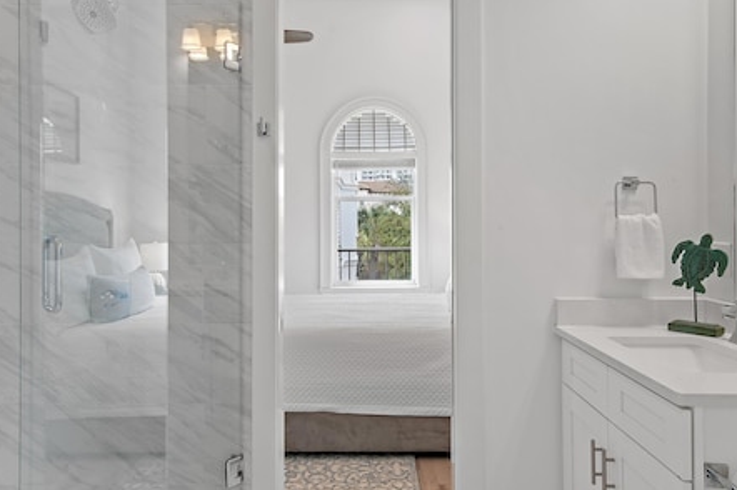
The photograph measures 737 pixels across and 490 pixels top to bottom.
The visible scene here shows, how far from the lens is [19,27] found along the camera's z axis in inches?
67.8

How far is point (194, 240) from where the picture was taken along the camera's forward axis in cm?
219

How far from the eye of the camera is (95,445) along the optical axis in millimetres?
1717

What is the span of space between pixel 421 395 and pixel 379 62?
124 inches

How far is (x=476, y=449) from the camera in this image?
2.44 metres

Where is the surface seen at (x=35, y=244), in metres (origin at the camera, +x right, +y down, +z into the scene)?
(-0.83, 0.00, 1.69)

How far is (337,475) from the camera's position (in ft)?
10.5

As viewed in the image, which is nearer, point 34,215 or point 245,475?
point 34,215

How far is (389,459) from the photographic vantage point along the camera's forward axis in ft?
11.2

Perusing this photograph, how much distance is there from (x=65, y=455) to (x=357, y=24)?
4535 millimetres

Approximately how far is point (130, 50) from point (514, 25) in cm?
136

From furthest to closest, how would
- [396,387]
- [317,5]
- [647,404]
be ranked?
[317,5] > [396,387] > [647,404]

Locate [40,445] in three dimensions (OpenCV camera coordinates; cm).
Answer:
(-81, 49, 166)

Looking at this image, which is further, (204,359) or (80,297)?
(204,359)

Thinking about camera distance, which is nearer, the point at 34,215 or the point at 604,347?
the point at 34,215

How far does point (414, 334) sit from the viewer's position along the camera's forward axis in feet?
11.3

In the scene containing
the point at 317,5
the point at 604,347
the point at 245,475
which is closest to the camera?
the point at 604,347

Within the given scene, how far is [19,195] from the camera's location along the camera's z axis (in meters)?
1.76

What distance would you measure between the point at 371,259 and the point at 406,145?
102cm

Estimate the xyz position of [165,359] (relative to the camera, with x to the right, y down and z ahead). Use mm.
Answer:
(-603, 340, 2011)

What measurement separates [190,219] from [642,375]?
140cm

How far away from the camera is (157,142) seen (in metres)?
1.94

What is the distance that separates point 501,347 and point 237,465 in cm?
103
